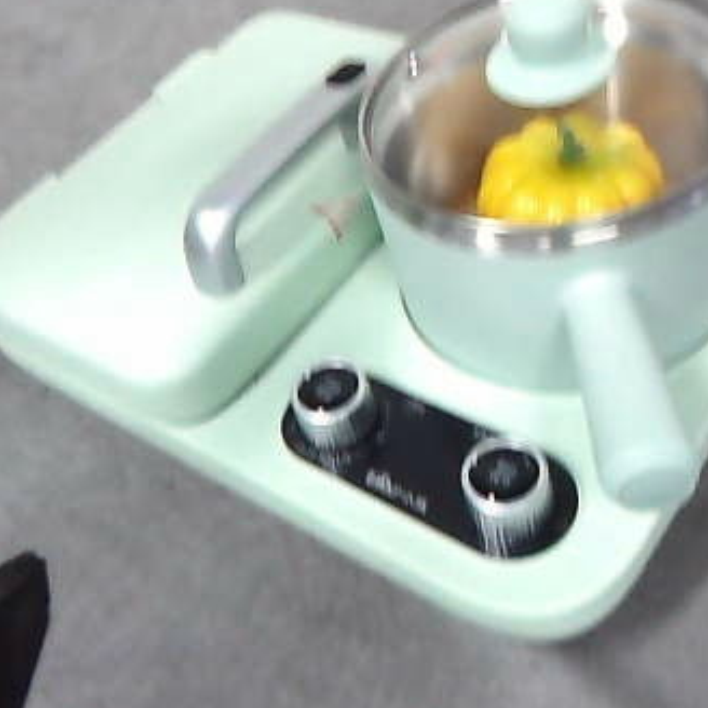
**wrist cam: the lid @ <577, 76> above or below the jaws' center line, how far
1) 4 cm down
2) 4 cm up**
2) 4 cm up

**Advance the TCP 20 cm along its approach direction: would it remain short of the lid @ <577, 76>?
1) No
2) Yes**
2) Yes

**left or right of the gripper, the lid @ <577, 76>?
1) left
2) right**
2) right

